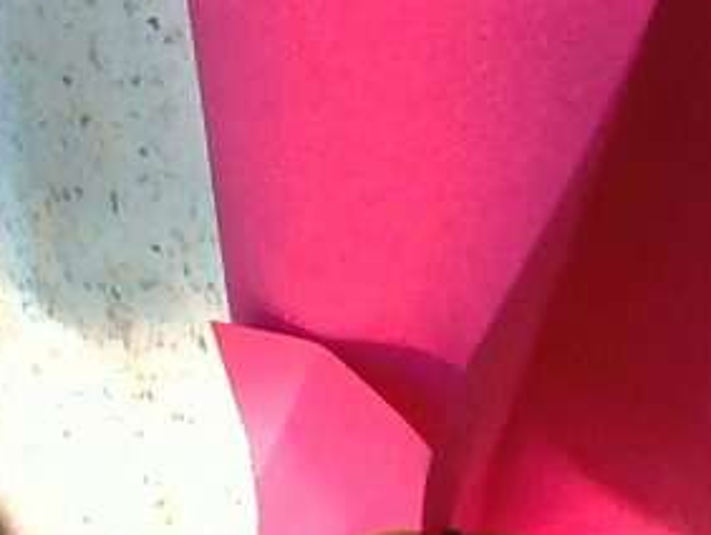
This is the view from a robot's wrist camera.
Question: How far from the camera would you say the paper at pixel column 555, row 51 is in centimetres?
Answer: 9.2

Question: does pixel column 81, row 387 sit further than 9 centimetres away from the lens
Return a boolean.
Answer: True

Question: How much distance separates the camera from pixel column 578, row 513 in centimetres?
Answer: 10.6

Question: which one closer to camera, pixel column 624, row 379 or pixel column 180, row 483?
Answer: pixel column 624, row 379

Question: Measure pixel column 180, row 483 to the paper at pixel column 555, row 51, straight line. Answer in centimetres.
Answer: 11.6

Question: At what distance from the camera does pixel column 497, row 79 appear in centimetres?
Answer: 9.8

